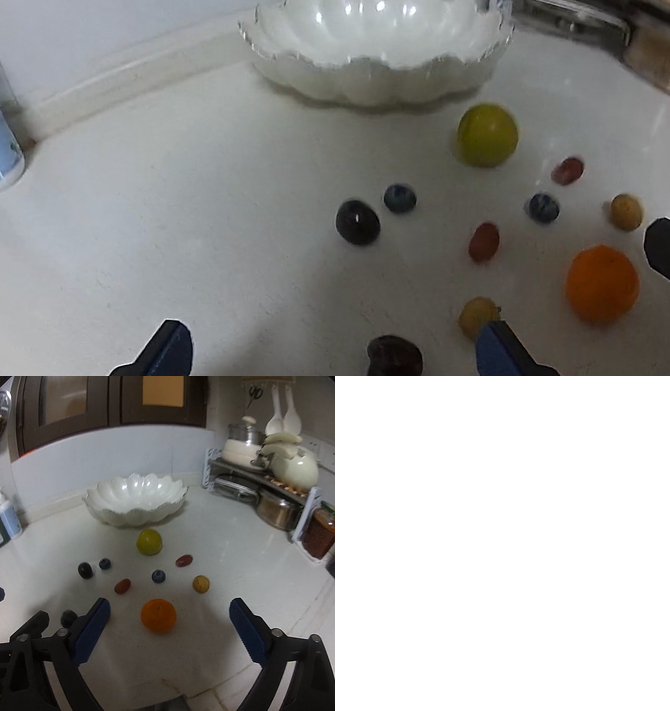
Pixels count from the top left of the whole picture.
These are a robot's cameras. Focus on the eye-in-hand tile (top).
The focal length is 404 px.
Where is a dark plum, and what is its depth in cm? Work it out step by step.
Pixel: (357, 221)
Edges: (340, 206), (375, 241)
Apparent span = √((375 - 340)² + (241 - 206)²) = 49 px
Physical span ≈ 3.1 cm
Depth = focal length × physical span / apparent span = 404 × 3.1 / 49 = 25.6 cm
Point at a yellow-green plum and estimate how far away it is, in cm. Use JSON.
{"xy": [487, 136], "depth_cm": 27.6}
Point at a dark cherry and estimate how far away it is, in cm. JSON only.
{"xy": [393, 365], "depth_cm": 17.5}
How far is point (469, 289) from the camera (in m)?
0.225
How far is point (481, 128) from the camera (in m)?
0.277
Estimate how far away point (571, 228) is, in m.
0.250
